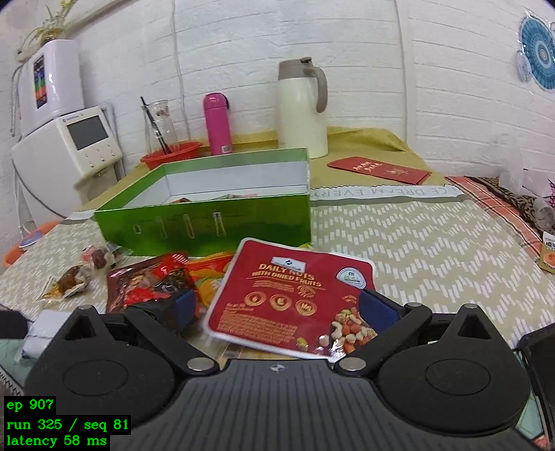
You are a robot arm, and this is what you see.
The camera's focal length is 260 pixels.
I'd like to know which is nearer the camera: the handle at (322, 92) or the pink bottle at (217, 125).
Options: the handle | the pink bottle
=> the handle
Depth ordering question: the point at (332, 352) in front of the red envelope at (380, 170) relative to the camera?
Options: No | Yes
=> Yes
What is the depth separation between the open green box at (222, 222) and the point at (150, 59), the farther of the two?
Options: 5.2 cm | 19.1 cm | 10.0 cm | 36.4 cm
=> 36.4 cm
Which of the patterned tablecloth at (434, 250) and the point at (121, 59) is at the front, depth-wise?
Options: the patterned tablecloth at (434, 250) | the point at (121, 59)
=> the patterned tablecloth at (434, 250)
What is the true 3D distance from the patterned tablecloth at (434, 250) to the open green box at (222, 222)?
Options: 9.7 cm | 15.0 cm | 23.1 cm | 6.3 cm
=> 23.1 cm
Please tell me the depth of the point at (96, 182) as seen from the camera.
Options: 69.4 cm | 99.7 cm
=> 69.4 cm
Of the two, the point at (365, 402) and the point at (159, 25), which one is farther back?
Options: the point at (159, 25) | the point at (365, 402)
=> the point at (159, 25)
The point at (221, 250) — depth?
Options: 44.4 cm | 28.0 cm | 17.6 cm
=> 28.0 cm
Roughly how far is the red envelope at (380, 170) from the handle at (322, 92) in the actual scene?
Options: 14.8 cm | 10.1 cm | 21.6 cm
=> 21.6 cm
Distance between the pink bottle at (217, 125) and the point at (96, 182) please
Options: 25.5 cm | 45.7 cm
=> 45.7 cm
